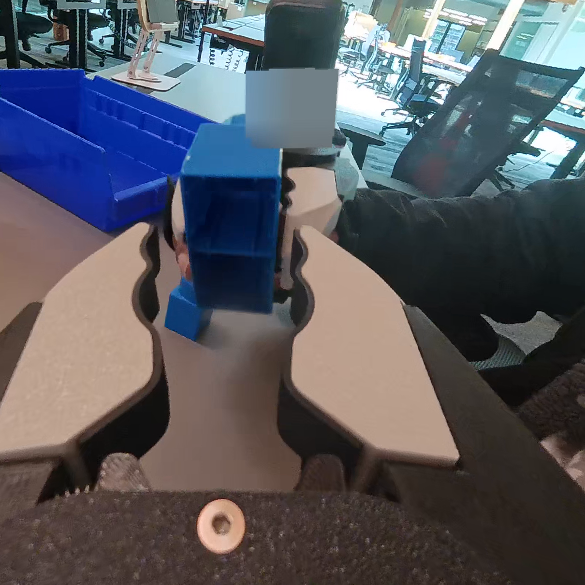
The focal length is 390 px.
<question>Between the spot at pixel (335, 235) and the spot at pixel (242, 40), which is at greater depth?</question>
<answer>The spot at pixel (242, 40) is further away.</answer>
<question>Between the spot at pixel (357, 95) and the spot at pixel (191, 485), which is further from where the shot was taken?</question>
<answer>The spot at pixel (357, 95) is the farther one.</answer>
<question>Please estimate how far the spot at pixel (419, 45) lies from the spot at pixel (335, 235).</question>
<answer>It comes to 495.5 centimetres.</answer>
